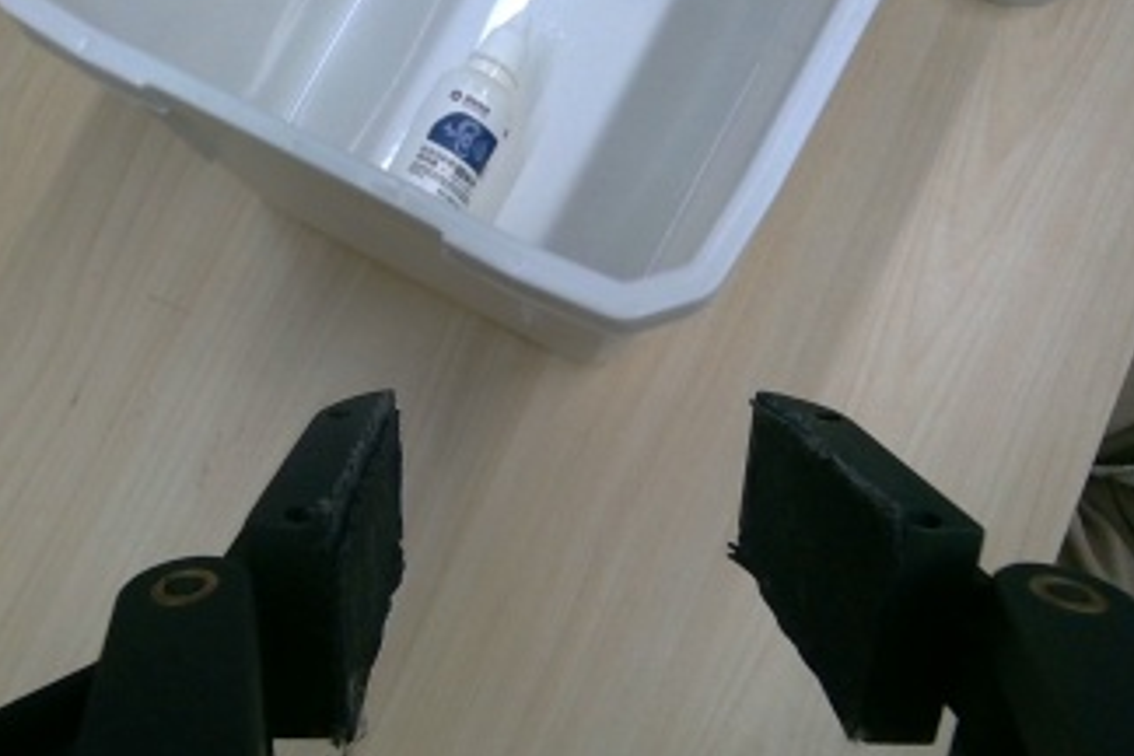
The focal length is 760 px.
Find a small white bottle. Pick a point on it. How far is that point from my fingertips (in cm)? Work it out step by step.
Where the fingertips would meet: at (572, 449), depth ≈ 11.4 cm
Small white bottle: at (463, 127), depth ≈ 25.5 cm
Ahead = object depth − fingertip depth = 25.5 − 11.4 = 14.1 cm
Right of the fingertips ≈ -2.4 cm
Down from the fingertips ≈ -9.9 cm
Total distance = √(ahead² + right² + down²) = √(14.1² + (-2.4)² + (-9.9)²) = 17.4 cm
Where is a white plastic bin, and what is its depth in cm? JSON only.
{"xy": [684, 68], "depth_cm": 28.5}
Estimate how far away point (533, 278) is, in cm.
14.8
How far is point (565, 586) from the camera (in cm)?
26.6
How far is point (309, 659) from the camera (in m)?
0.073
